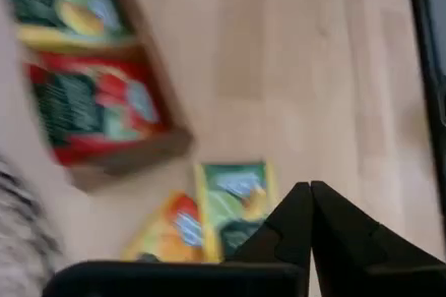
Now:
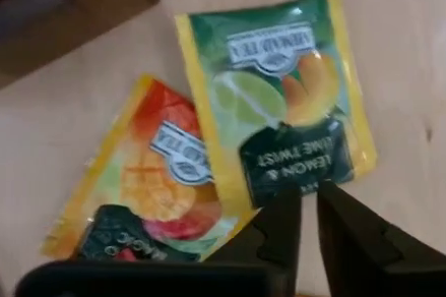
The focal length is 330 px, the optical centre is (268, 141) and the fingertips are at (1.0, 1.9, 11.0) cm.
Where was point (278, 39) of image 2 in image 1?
[242, 179]
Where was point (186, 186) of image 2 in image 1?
[187, 246]
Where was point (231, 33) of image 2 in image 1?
[221, 173]
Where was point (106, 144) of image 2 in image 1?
[149, 220]
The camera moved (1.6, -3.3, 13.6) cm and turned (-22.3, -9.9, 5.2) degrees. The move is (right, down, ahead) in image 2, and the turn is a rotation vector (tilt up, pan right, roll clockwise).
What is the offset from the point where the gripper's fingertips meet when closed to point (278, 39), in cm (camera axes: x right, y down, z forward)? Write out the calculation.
Same point in image 1: (242, 179)
Lens distortion: small, but there's too little parallax to triangulate reliably
Depth ≈ 12.6 cm
Right of the camera = (x - centre x) · depth / focal length = (278 - 268) · 12.6 / 330 = 0.4 cm
Down from the camera = (y - centre y) · depth / focal length = (39 - 141) · 12.6 / 330 = -3.9 cm
From the fingertips = (right, down, depth) - fingertips = (0.4, -3.9, 12.6) - (1.0, 1.9, 11.0) = (-0.6, -5.8, 1.6) cm
If I closed now, would that point be between the fingertips? no
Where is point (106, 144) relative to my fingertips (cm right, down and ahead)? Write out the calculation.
Same point in image 1: (149, 220)
Lens distortion: small
Without the rotation = (149, 220) rotated by (22.3, 9.9, -5.2) degrees = (214, 96)
Disparity in x = 214 - 106 = 108 px
Pixels from centre = 214 - 268 = -54 px
Depth = (focal length · move right - pixels from centre · move ahead) / disparity = (330 · 1.6 - (-54) · 13.6) / 108 = (528 - (-734.4)) / 108 = 1262.4 / 108 = 11.7 cm
Right of the camera = (x - centre x) · depth / focal length = (106 - 268) · 11.7 / 330 = -5.7 cm
Down from the camera = (y - centre y) · depth / focal length = (144 - 141) · 11.7 / 330 = 0.1 cm
From the fingertips = (right, down, depth) - fingertips = (-5.7, 0.1, 11.7) - (1.0, 1.9, 11.0) = (-6.7, -1.8, 0.7) cm
If I closed now, would that point be between the fingertips? no
